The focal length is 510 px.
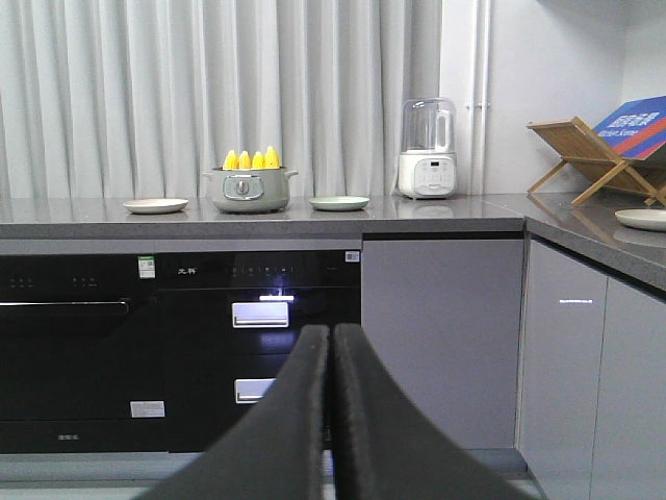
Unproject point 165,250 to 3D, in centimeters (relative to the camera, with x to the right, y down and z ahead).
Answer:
(-48.1, 4.9, 147.5)

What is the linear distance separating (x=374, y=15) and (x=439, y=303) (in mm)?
1114

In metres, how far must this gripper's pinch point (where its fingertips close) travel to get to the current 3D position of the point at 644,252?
1.046

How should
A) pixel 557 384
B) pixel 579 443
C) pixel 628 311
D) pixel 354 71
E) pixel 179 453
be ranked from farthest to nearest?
pixel 354 71 → pixel 179 453 → pixel 557 384 → pixel 579 443 → pixel 628 311

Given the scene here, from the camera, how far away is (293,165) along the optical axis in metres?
2.072

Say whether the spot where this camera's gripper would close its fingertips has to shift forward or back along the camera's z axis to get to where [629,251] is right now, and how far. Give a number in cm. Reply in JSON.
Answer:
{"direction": "forward", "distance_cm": 88.2}

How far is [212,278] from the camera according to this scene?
1.495 meters

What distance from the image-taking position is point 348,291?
4.950 ft

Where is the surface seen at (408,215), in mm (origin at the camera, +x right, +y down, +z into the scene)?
(218, -54, 1545)

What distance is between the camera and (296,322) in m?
1.526

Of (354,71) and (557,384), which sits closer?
(557,384)

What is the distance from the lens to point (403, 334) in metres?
1.533

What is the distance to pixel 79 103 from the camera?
6.609ft

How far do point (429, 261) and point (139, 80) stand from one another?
131.6 cm

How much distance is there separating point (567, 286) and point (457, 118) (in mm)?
977

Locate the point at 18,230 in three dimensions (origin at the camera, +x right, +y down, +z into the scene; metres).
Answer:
(-0.885, -0.007, 1.457)

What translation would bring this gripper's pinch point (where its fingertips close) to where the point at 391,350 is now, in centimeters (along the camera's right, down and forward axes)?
(16.8, 31.9, 142.2)

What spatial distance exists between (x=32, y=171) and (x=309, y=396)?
237.1cm

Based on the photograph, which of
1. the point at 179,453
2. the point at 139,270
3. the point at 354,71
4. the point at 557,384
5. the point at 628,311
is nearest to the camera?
the point at 628,311

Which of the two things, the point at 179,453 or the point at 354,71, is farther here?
the point at 354,71

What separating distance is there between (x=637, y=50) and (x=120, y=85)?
1.934m

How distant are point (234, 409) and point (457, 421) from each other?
679 mm

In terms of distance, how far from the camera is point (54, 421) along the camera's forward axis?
1.566 meters

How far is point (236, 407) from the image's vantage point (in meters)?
1.576

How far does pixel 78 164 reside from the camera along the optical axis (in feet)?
6.753

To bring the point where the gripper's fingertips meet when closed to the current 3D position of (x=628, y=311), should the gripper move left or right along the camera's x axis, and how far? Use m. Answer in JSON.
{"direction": "right", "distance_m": 0.554}

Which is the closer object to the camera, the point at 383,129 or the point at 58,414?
the point at 58,414
